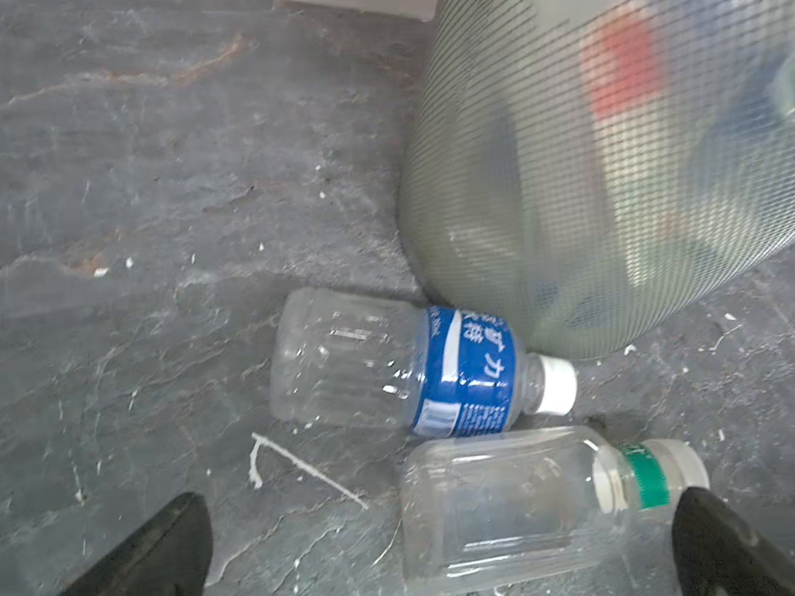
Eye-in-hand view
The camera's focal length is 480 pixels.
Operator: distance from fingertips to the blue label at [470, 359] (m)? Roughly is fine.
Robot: 0.14m.
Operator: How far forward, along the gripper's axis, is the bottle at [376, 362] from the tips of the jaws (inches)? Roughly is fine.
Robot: 5in.
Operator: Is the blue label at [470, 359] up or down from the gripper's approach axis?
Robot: Down.
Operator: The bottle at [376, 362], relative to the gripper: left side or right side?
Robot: Left.
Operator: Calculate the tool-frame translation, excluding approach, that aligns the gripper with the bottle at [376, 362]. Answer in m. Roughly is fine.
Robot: 0.03m left, 0.06m down.
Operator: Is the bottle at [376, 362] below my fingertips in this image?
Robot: No.
